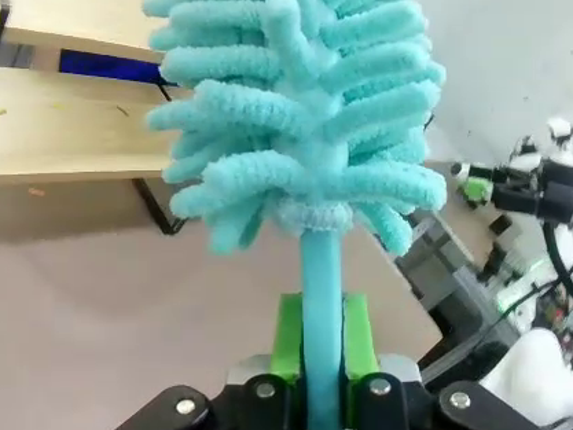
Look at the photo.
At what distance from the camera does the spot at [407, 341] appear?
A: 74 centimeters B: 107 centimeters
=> B
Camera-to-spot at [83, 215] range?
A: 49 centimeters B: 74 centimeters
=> B
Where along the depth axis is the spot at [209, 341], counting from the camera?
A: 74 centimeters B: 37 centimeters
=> A
